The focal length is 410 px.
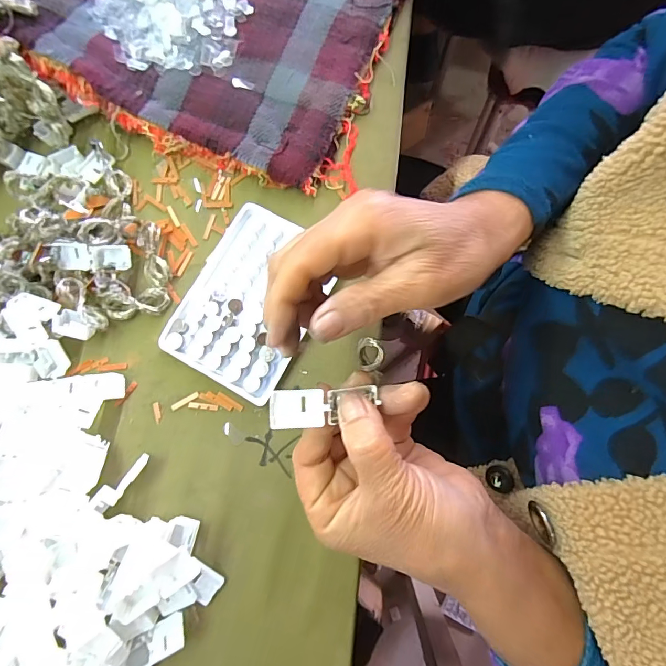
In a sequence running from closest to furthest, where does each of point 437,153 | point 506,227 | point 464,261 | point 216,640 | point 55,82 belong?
point 464,261, point 506,227, point 216,640, point 55,82, point 437,153

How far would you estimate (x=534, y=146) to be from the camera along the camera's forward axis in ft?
0.82

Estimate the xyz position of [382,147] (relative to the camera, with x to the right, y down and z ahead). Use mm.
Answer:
(40, -150, 335)

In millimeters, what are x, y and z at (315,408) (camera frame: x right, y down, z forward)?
(-9, 39, 214)

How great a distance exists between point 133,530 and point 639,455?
0.30 metres

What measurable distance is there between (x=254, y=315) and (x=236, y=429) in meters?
0.08

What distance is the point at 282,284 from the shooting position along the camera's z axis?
0.631ft

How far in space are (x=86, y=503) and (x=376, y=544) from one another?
195mm

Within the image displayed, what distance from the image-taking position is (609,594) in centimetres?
19.9

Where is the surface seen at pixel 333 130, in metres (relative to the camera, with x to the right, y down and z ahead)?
(0.000, -0.161, 0.331)

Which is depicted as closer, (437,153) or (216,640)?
(216,640)

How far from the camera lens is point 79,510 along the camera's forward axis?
0.890ft

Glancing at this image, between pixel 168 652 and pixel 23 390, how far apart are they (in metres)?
0.20

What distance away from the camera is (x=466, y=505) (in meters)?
0.20

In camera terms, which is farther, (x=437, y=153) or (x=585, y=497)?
(x=437, y=153)

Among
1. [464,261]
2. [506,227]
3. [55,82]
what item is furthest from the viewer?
[55,82]

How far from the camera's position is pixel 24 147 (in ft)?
1.15

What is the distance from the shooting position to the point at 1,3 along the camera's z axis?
313mm

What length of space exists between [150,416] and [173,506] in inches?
2.53

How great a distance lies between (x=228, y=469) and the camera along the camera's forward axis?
11.40 inches

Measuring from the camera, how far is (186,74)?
34.1 cm

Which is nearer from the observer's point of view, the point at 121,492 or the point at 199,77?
the point at 121,492

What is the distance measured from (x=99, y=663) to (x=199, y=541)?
0.08 metres
